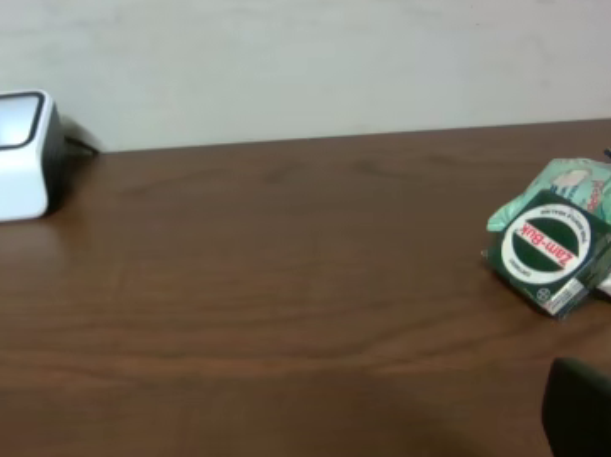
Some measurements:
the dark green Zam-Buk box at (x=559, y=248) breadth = 63 millimeters
